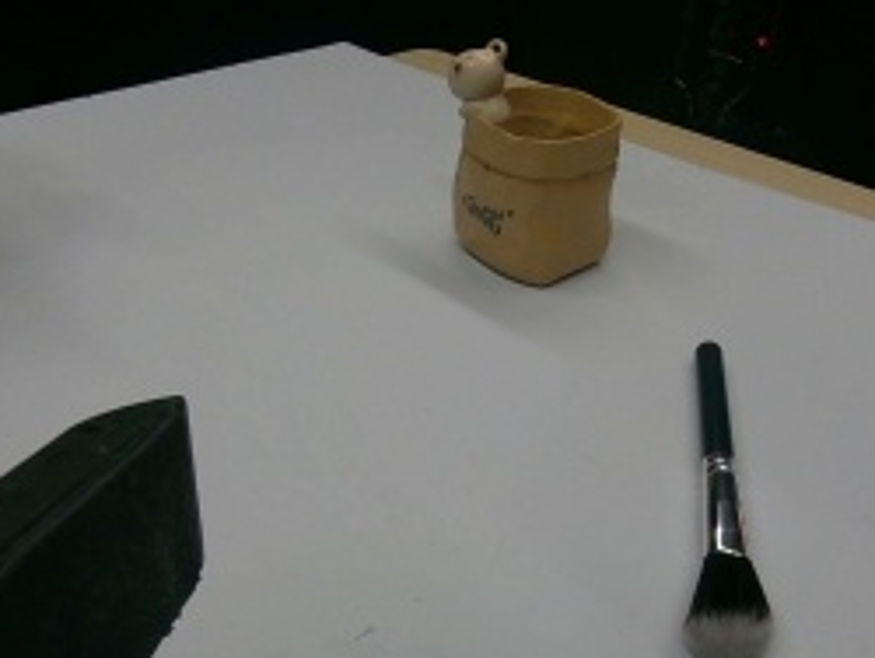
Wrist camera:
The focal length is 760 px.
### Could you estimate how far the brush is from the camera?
Approximately 26.1 cm

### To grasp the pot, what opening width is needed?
Approximately 7.7 cm

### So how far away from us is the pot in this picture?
Approximately 34.6 cm

